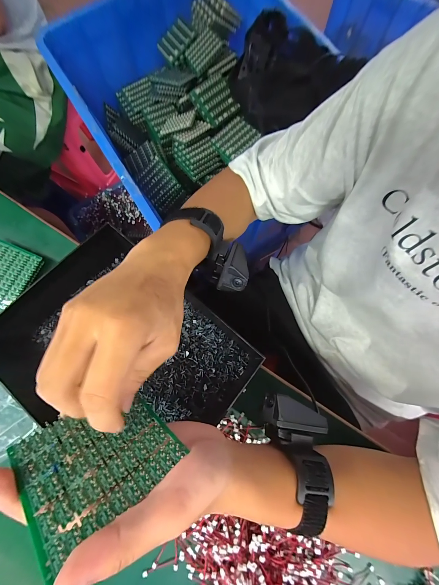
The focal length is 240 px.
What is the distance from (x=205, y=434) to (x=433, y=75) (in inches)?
12.25

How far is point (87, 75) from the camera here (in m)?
0.62

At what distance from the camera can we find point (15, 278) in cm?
33.5

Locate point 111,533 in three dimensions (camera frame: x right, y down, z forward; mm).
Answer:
(-53, 119, 115)

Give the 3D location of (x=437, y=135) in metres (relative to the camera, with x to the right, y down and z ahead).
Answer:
(0.161, -0.114, 0.172)

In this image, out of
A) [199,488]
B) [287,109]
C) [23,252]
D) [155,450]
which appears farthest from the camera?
[287,109]

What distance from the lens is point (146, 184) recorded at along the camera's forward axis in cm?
56.6

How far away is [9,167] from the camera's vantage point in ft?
2.27

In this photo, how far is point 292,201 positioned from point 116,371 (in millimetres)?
258

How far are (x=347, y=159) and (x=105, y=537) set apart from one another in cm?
31.8

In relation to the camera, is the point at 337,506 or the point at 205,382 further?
the point at 205,382

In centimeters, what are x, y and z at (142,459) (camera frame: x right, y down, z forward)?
(-5.0, 11.1, 15.5)

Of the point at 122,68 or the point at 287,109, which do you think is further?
the point at 122,68

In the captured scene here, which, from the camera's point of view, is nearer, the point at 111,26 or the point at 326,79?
the point at 326,79

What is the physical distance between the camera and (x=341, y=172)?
0.759 ft

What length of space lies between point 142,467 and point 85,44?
32.98 inches

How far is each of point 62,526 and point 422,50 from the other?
1.214 feet

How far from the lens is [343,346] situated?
1.254 ft

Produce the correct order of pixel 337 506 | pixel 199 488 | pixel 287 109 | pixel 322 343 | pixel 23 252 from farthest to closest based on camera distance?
pixel 287 109 → pixel 322 343 → pixel 23 252 → pixel 337 506 → pixel 199 488

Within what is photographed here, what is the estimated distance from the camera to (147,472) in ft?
0.49

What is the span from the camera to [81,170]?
0.94m

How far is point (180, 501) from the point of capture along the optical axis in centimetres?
13.0

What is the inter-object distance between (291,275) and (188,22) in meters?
0.69
